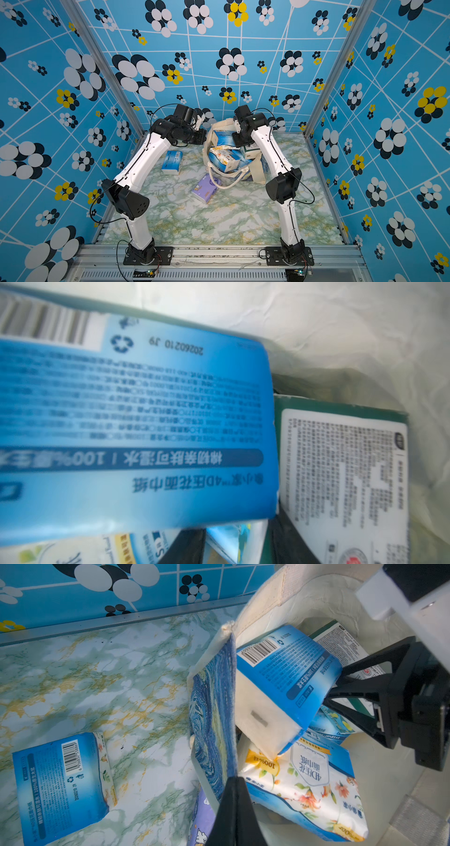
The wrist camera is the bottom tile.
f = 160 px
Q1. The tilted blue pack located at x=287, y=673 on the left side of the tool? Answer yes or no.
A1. No

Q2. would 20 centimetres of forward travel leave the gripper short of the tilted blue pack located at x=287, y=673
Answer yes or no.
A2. No

